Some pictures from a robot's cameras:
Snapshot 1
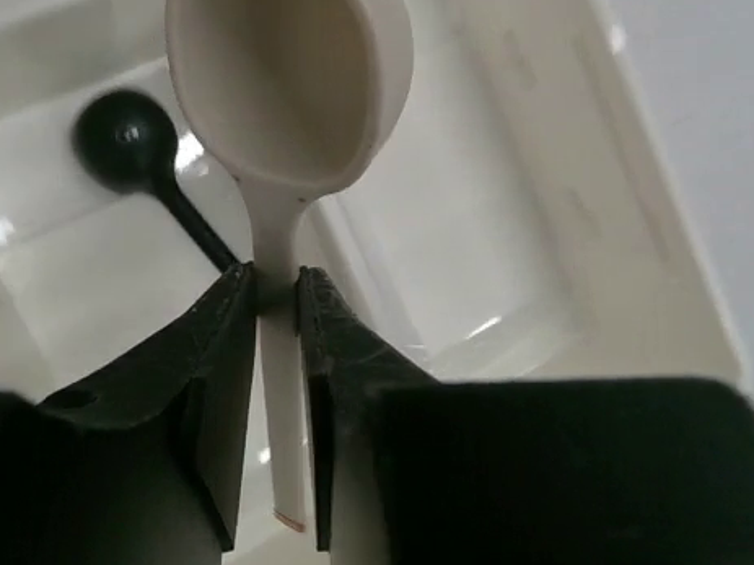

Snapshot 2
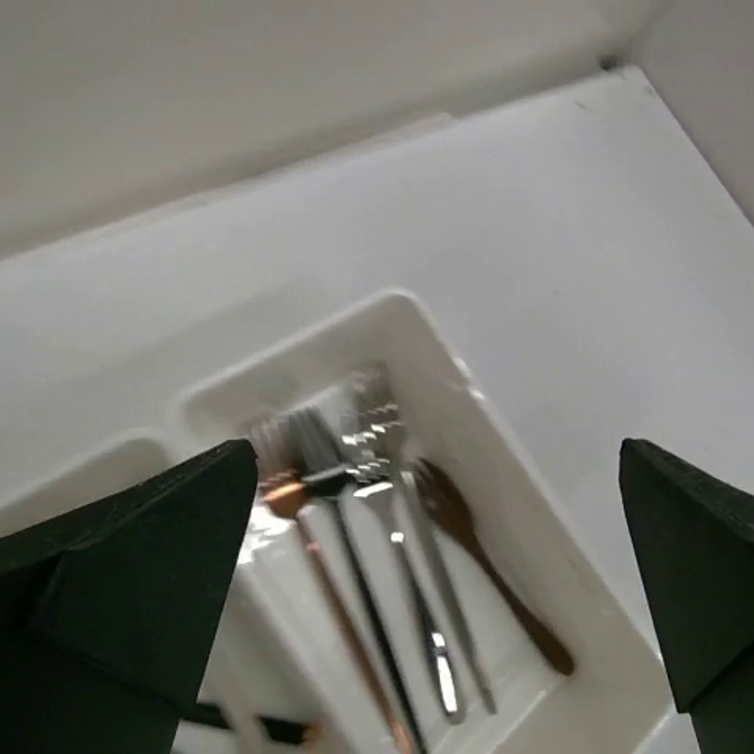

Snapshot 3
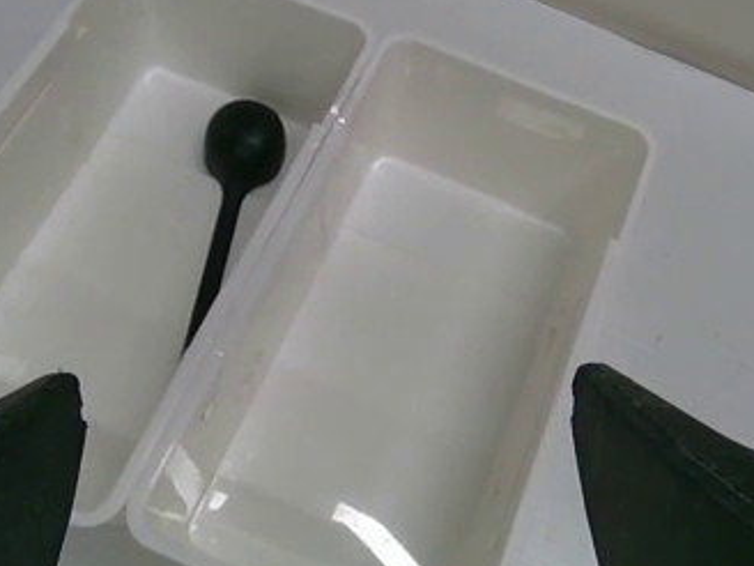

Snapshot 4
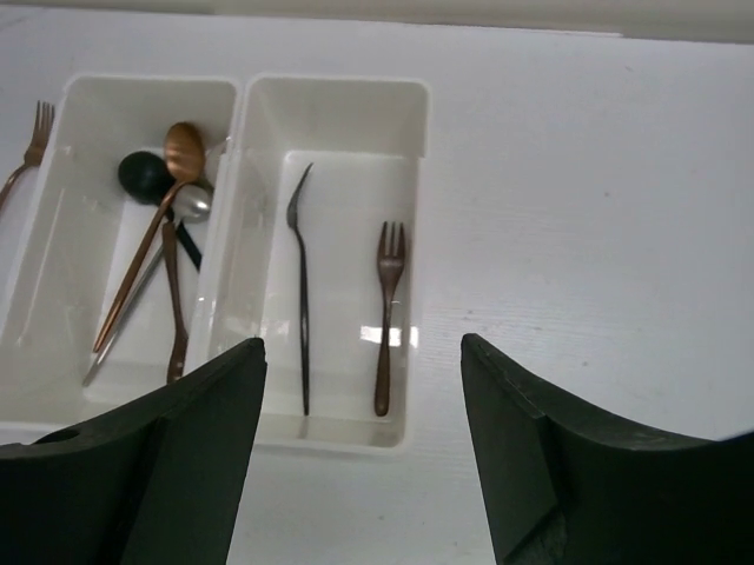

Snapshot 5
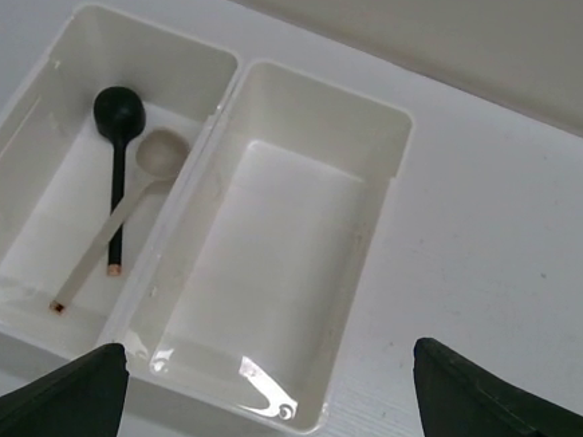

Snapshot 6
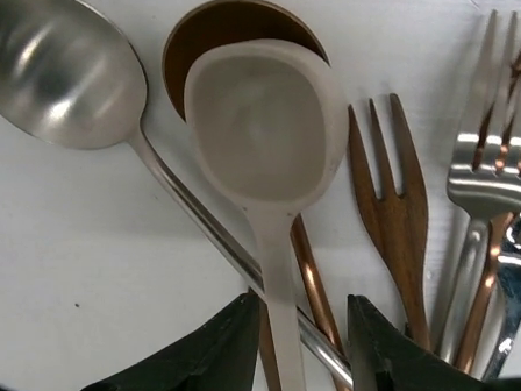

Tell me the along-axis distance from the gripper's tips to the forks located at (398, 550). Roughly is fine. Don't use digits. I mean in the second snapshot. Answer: Seventy-six millimetres
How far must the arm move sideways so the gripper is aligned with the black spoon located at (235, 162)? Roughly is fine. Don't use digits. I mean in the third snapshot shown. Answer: Fifty-nine millimetres to the left
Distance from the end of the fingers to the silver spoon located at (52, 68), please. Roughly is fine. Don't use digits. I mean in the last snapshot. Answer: One hundred five millimetres
